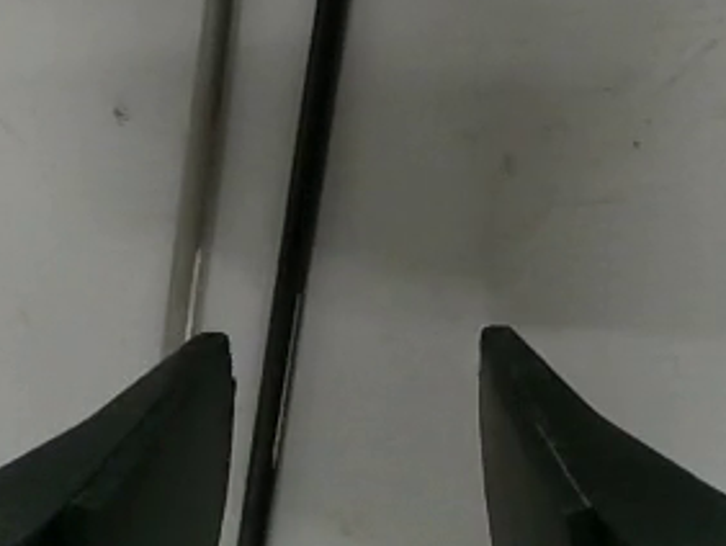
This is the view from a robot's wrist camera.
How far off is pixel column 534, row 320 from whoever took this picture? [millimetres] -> 157
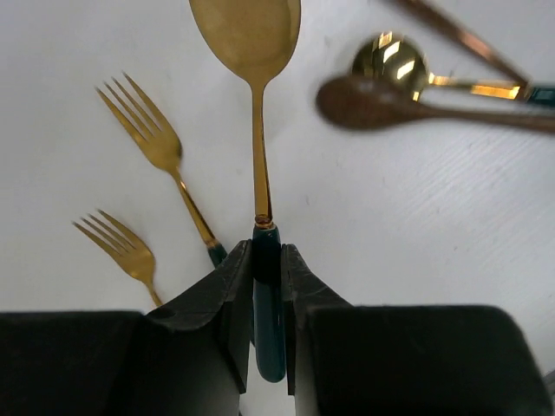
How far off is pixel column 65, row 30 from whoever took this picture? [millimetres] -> 188
